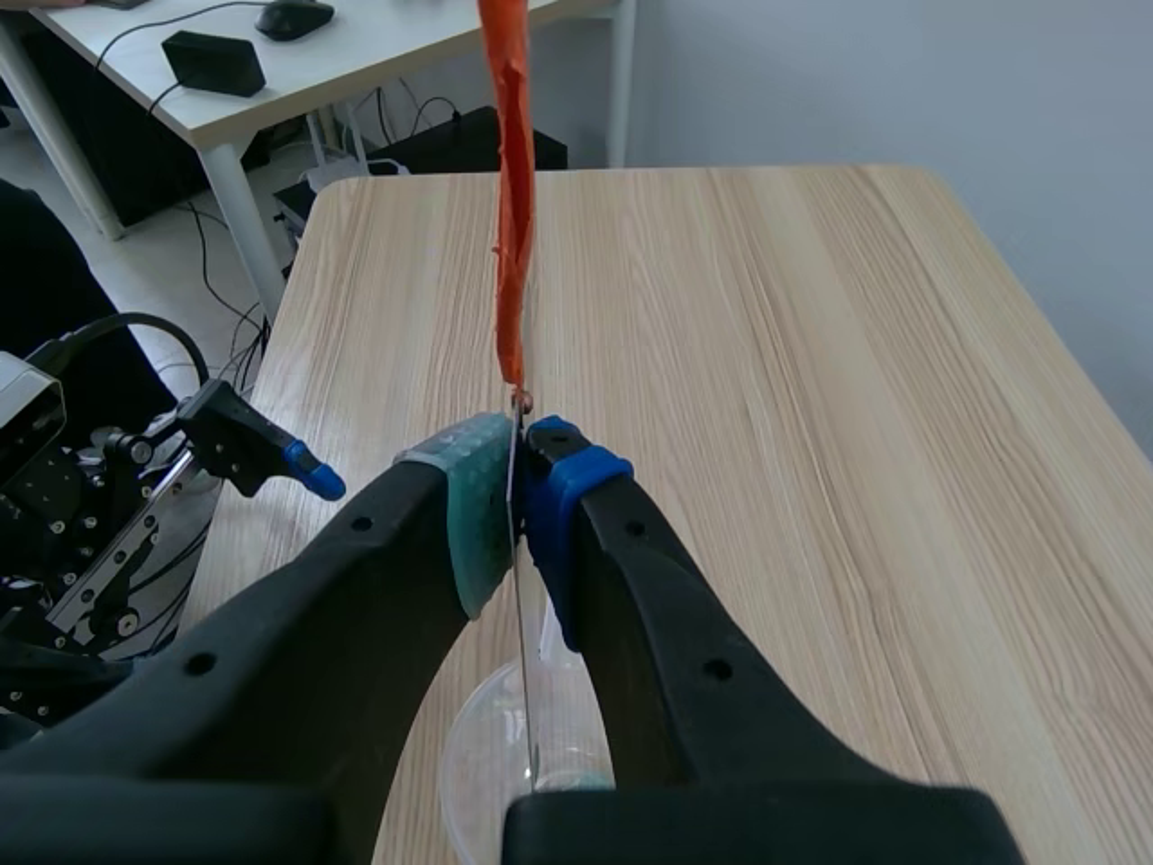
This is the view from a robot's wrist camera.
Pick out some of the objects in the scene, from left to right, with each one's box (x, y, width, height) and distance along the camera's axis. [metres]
- white desk: [34, 0, 602, 319]; 0.890 m
- small black box: [162, 31, 103, 66]; 0.774 m

